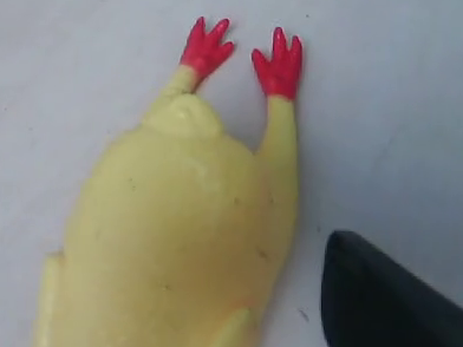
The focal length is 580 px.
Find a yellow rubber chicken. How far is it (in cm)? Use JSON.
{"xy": [163, 275], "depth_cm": 19.2}
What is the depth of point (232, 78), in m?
0.323
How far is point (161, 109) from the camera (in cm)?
22.3
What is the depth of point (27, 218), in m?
0.279
